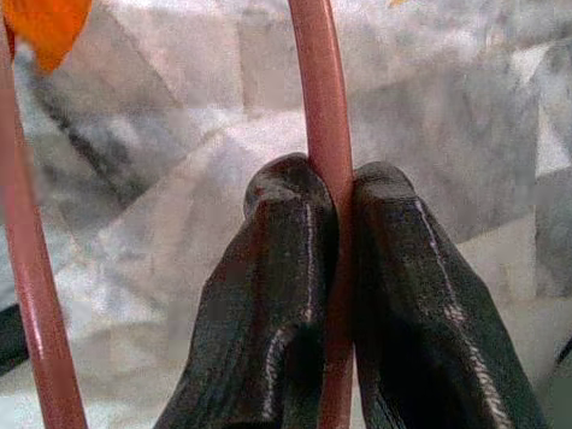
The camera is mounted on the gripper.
How much larger is the depth of the point at (x=59, y=342) than that of the point at (x=351, y=293) in centimetres? A rough figure will do.
Answer: The point at (x=59, y=342) sits deeper in the scene than the point at (x=351, y=293), by 5cm.
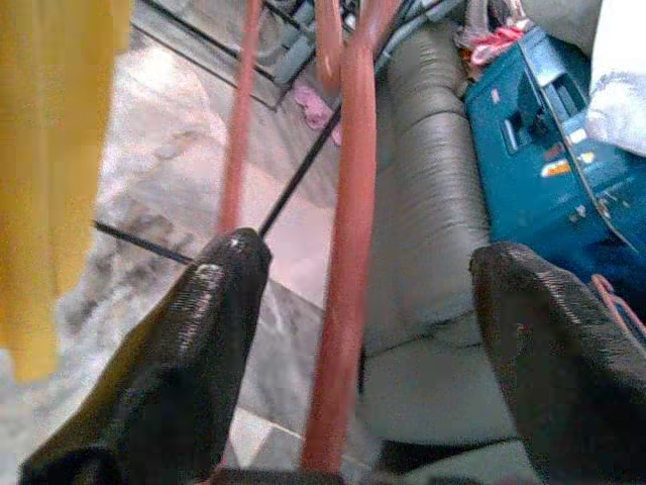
How much larger is the depth of the point at (x=536, y=69) than that of the point at (x=518, y=237) in centimetres? A rough figure will do.
Answer: The point at (x=536, y=69) sits deeper in the scene than the point at (x=518, y=237), by 14cm.
